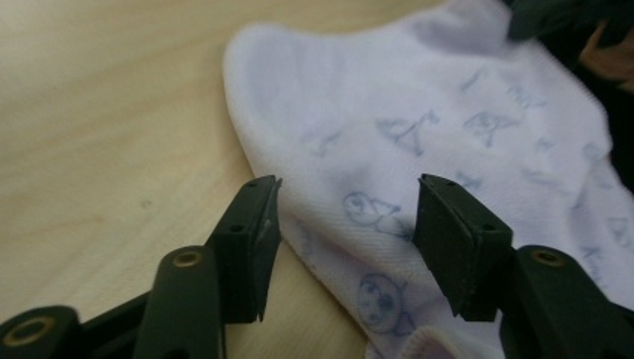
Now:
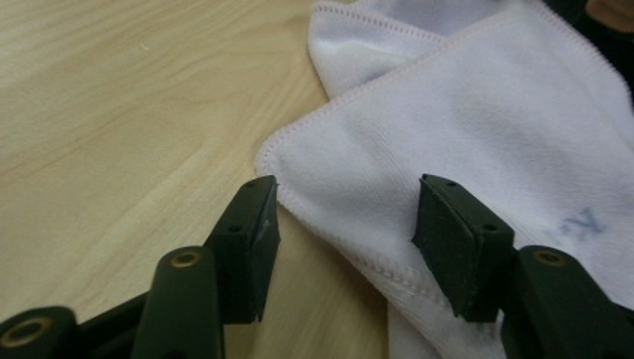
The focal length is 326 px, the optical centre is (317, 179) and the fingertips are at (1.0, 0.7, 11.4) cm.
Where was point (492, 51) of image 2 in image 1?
[492, 79]
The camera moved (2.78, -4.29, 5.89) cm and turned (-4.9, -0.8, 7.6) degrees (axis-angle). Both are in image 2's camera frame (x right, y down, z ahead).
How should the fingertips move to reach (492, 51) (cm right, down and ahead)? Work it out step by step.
Same point in image 1: (492, 79)
Lens distortion: small
With the camera's turn undone = (492, 79) rotated by (4.9, 0.8, -7.6) degrees = (487, 23)
Disparity in y = 23 - 51 = -28 px
Pixels from centre = 23 - 179 = -156 px
Depth = (focal length * move down - pixels from centre * move ahead) / disparity = (326 * (-4.29) - (-156) * 5.89) / (-28) = (-1398.54 - (-918.84)) / (-28) = -479.7 / (-28) = 17.1 cm
Right of the camera ≈ 9.3 cm
Down from the camera ≈ -6.8 cm
From the fingertips = (right, down, depth) - fingertips = (9.3, -6.8, 17.1) - (1.0, 0.7, 11.4) = (8.3, -7.5, 5.7) cm
Between the fingers? no
